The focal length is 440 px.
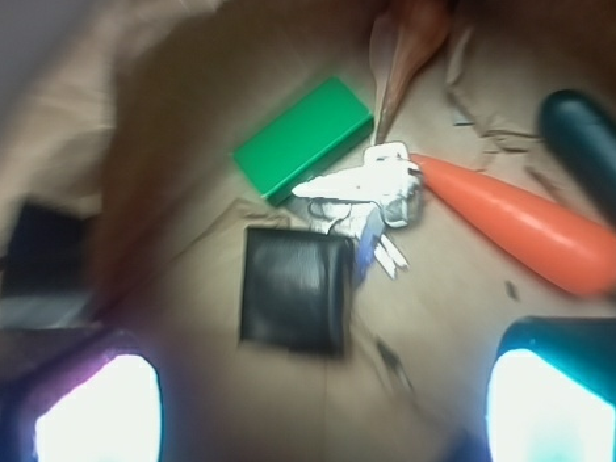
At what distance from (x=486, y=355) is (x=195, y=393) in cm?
12.7

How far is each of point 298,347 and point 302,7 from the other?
0.141 m

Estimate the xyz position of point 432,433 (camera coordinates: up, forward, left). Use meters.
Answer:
(-0.084, 0.179, -0.051)

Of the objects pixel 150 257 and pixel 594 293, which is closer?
pixel 594 293

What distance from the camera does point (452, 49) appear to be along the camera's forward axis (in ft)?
0.605

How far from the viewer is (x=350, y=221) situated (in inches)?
7.63

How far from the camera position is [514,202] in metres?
0.175

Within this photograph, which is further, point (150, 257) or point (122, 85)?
point (150, 257)

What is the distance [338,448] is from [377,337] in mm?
49

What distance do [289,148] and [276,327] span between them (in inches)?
3.09

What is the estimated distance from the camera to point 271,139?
19.7 centimetres

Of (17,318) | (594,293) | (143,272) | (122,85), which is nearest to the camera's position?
(17,318)

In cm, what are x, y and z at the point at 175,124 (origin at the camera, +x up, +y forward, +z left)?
(4.6, 18.4, 5.7)

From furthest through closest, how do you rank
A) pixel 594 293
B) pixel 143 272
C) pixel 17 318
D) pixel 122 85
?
pixel 143 272 → pixel 594 293 → pixel 122 85 → pixel 17 318

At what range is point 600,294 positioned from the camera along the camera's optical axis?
175 millimetres

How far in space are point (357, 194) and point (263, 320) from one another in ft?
0.225

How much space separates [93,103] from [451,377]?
0.553 ft

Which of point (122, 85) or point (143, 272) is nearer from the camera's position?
point (122, 85)

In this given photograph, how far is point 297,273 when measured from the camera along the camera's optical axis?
17.3 centimetres

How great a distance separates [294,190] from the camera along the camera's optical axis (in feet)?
0.646

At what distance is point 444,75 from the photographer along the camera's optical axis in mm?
196

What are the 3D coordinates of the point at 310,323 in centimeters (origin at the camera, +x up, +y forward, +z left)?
(-3.6, 16.9, -0.1)

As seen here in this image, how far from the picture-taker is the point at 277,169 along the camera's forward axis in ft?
0.636
